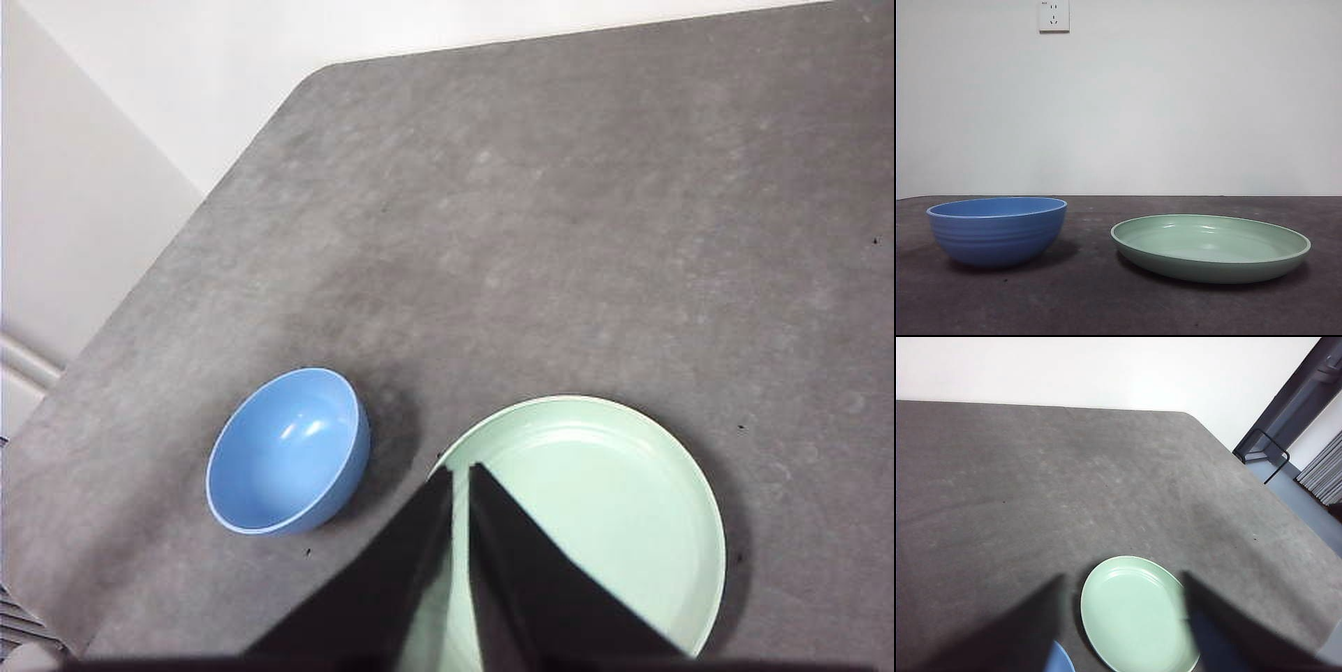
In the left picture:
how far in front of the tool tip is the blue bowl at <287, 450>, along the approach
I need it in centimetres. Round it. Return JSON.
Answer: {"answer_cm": 35}
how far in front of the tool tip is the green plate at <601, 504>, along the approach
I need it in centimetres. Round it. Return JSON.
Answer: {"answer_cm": 23}
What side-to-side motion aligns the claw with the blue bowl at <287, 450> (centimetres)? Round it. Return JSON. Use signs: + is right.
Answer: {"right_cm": -14}
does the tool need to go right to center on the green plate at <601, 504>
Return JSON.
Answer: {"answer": true}
